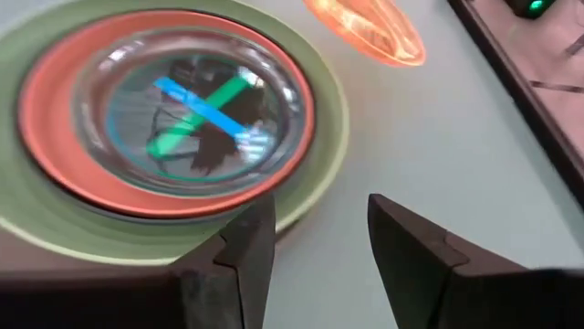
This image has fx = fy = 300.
1. what in-plane offset gets the end effector aligned with the salmon plate @ column 55, row 155 in the wrist cam view
A) 144 mm to the left, 3 mm up B) 144 mm to the right, 3 mm up
A
2. How far ahead of your fingertips is the salmon plate @ column 55, row 155, counting only the way the gripper faces?
A) 108 mm B) 33 mm C) 60 mm
C
